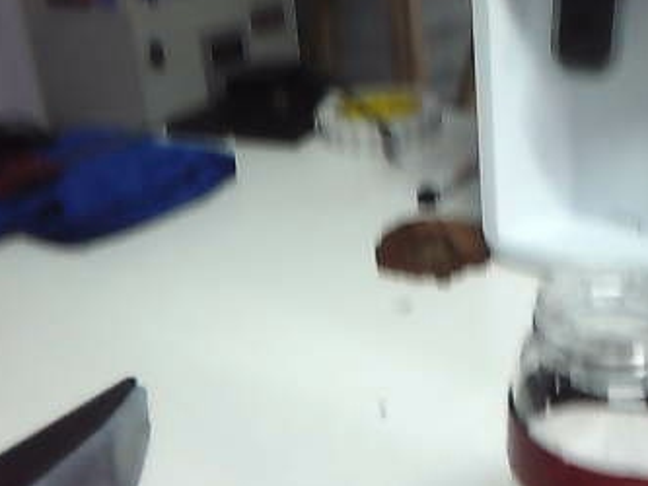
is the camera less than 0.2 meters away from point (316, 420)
no
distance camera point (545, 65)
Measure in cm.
Estimated at 51 centimeters.
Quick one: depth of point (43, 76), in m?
Point (43, 76) sits about 2.23 meters away.
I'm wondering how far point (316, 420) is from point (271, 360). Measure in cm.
Roughly 6 centimeters in a straight line.
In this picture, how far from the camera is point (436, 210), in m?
Around 0.66 meters.
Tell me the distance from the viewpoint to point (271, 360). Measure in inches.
The camera is 19 inches from point (271, 360).
